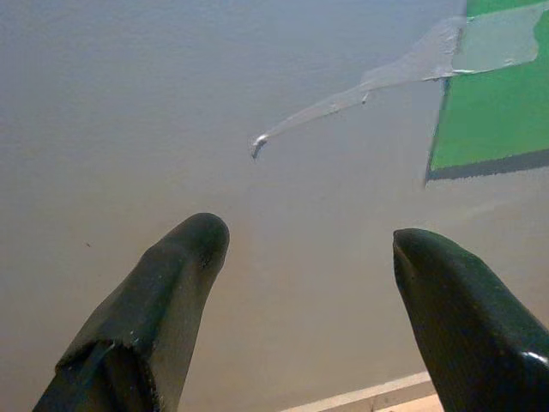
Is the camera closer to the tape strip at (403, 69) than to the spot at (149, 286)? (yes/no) No
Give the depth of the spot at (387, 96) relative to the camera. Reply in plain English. The range from the camera to the spot at (387, 96) is 30.7 centimetres.
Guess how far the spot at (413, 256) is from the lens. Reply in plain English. Seen from the camera, the spot at (413, 256) lies at a depth of 8.8 centimetres.
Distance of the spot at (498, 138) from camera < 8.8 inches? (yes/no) No
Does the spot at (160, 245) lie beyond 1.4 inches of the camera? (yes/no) Yes
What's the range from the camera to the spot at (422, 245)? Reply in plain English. The distance between the lens and the spot at (422, 245) is 8.6 centimetres.
